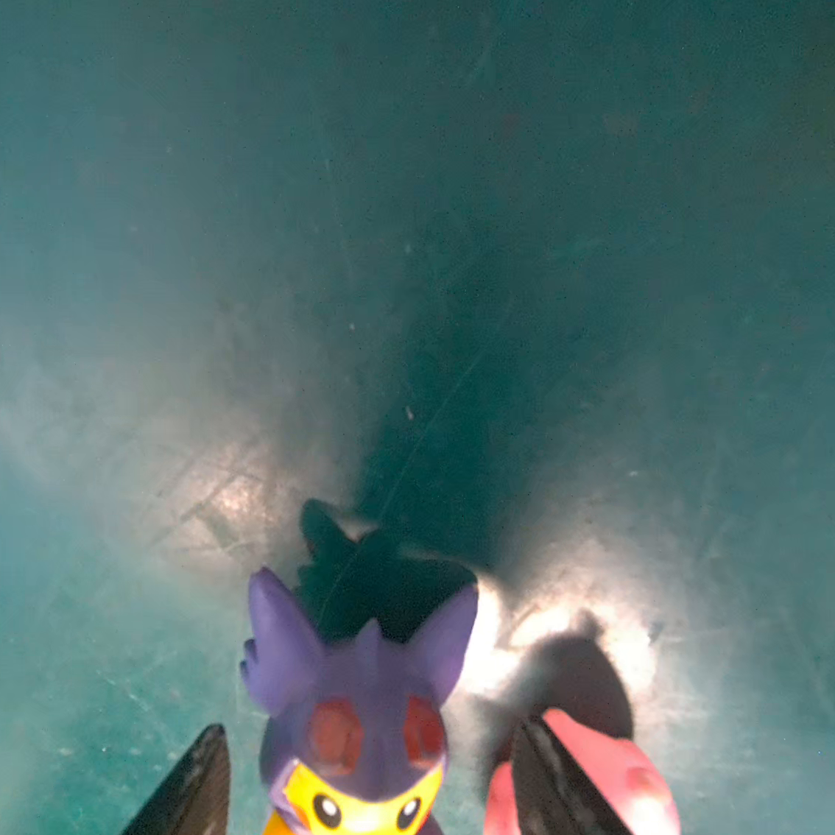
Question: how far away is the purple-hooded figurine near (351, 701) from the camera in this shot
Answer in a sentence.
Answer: I'd estimate 9 centimetres.

